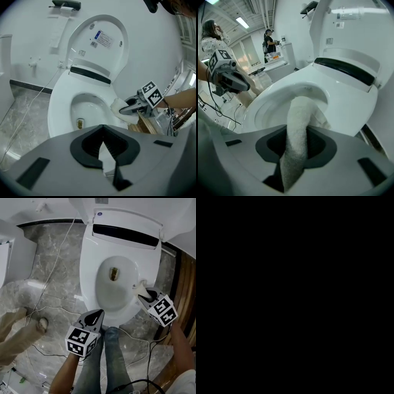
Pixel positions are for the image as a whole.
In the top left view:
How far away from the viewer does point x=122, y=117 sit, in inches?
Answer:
Roughly 10.2 inches.
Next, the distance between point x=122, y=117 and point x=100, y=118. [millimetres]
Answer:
227 millimetres
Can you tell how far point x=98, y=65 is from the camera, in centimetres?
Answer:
41.3 centimetres.
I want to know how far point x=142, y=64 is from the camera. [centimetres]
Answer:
It's about 63.8 centimetres away.
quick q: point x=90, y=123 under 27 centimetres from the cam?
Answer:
nope
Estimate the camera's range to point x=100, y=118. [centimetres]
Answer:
About 44.9 centimetres.
